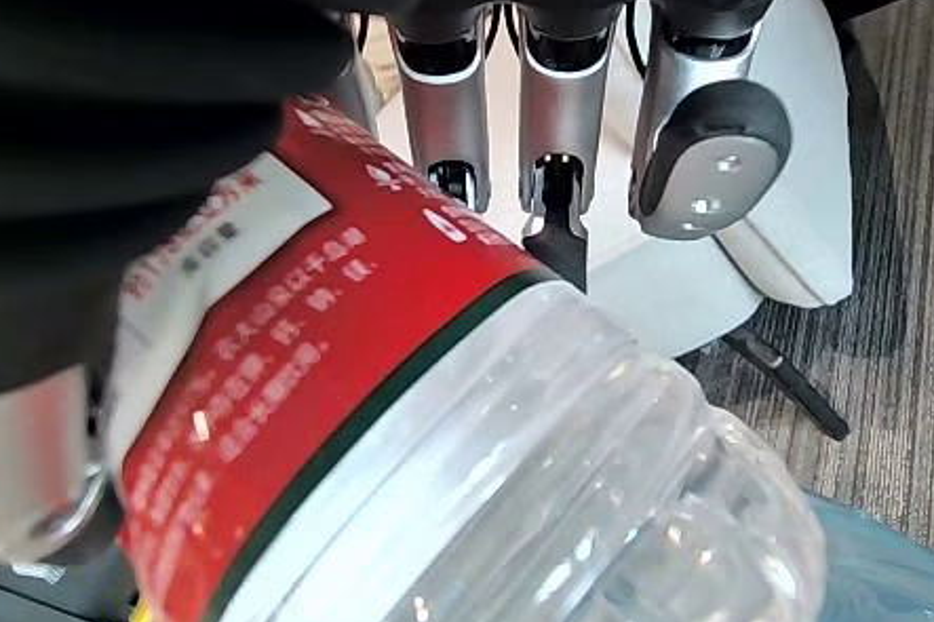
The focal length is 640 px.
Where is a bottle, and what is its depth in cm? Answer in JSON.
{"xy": [410, 477], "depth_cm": 6.5}
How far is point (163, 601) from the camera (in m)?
0.071
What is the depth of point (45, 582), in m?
1.148
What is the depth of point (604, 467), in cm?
6.9
